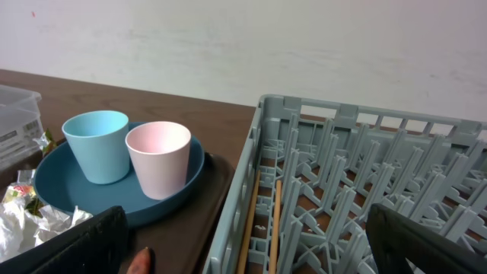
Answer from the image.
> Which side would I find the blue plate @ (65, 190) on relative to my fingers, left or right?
The blue plate @ (65, 190)? left.
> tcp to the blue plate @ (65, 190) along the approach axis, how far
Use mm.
I'd say 174 mm.
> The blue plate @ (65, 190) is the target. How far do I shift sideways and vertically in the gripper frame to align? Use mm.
You'd move 219 mm to the left and 116 mm down.
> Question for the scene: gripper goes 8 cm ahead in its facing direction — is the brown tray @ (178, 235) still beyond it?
Yep.
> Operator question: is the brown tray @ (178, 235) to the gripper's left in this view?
Yep.
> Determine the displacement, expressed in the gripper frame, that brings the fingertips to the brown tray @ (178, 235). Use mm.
The TCP reaches the brown tray @ (178, 235) after a tool-frame translation of 72 mm to the left, 148 mm down and 135 mm forward.
